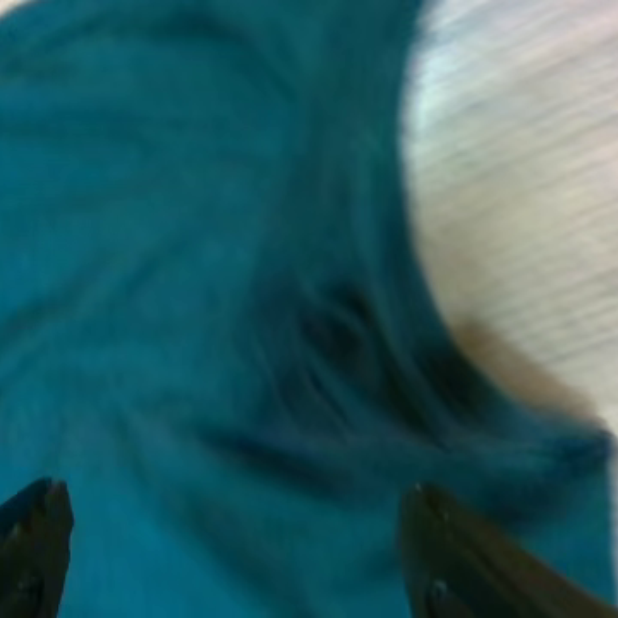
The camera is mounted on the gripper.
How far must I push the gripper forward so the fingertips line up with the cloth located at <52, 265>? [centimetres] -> About 11.1cm.
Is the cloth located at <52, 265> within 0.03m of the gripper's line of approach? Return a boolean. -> False
